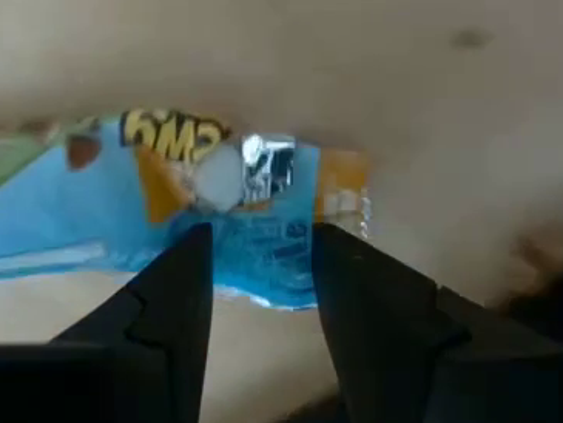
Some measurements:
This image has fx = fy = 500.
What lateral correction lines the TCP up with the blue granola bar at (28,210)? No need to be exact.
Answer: 5 centimeters to the left
